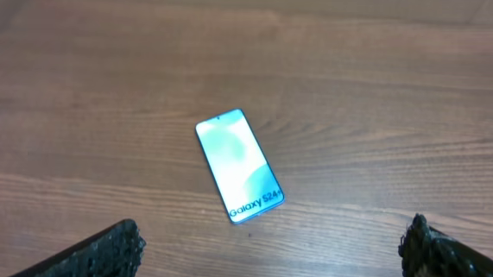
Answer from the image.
The lateral move that lines the hand up with the phone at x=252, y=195 is 3 cm left.
The fingertips would come level with the phone after a forward move of 22 cm.
